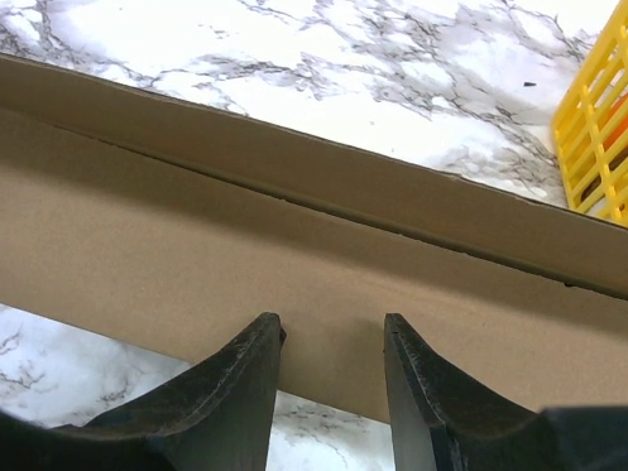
What is the distance between the camera and the long side wall seen at x=169, y=253 in cm? Answer in a sentence.
The camera is 16.1 cm from the long side wall seen at x=169, y=253.
Quick check: how far is the long side wall seen at x=169, y=253 from point x=125, y=72 in cm? Tell me briefly.
Roughly 28.5 cm in a straight line.
Is it point x=320, y=341 or point x=369, y=109 that's farther from the camera? Answer in a sentence.
The farther one is point x=369, y=109.
Find the real distance, not the image one, between point x=369, y=109 and point x=320, y=341. Give it in cm. Tell me briefly.
About 27.3 cm.
